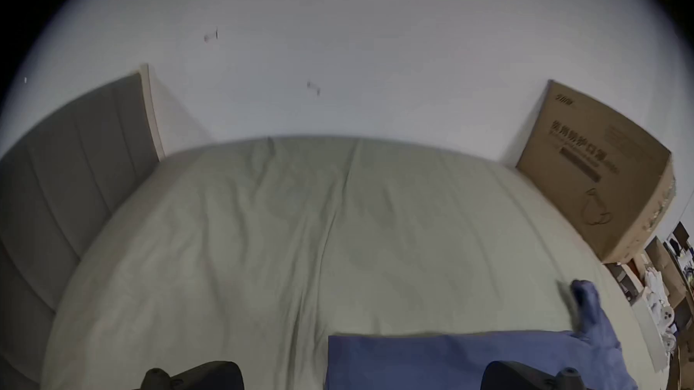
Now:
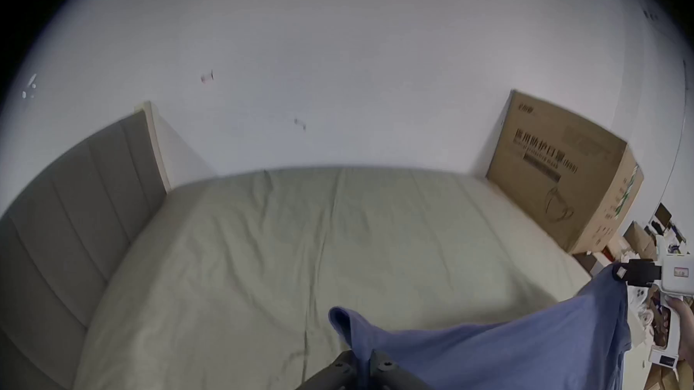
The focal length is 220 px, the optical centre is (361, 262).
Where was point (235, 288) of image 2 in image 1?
[207, 275]
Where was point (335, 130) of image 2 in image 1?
[354, 96]
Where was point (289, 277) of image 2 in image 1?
[280, 265]
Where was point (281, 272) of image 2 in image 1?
[270, 257]
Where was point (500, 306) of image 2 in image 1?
[548, 321]
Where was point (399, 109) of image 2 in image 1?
[429, 80]
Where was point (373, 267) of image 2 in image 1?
[397, 258]
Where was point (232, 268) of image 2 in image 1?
[208, 248]
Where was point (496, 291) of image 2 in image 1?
[543, 302]
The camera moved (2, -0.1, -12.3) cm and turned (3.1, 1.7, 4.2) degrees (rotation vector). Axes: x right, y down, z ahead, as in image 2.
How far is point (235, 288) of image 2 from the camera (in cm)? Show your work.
In image 1: (207, 275)
Lens distortion: too large to triangulate
Depth by eye ≈ 37.0 cm
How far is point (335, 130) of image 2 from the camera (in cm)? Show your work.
In image 1: (354, 96)
Lens distortion: too large to triangulate
Depth by eye ≈ 72.6 cm
